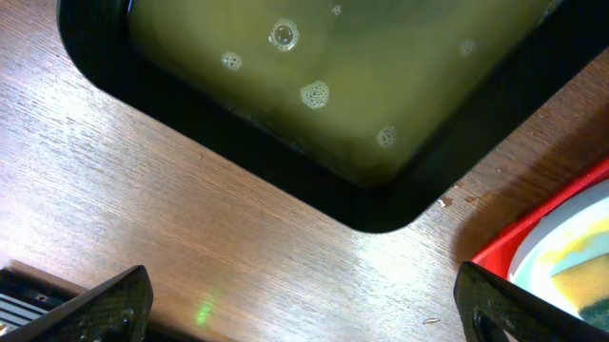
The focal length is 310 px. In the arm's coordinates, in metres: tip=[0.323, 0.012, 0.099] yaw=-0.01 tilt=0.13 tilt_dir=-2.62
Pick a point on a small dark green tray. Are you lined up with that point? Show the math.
Small dark green tray: at (285, 166)
Spot straight below the gripper: (324, 141)
Error right in the image: about -0.020 m
Error up in the image: about -0.008 m
Image right, in the arm's axes = (cos(yaw), sin(yaw)) = (cos(-0.01), sin(-0.01)) = (1.000, -0.010)
Image up, in the arm's axes = (-sin(yaw), cos(yaw)) = (0.010, 1.000)
Move = error right * image right + error up * image up = -0.020 * (1.000, -0.010) + (-0.008) * (0.010, 1.000) = (-0.020, -0.008) m
Target = tip + move = (0.323, 0.012) + (-0.020, -0.008) = (0.303, 0.004) m
Length of the move = sqrt((-0.020)^2 + (-0.008)^2) = 0.022 m
Lined up (within 0.02 m)? 0.022 >= 0.02, so no
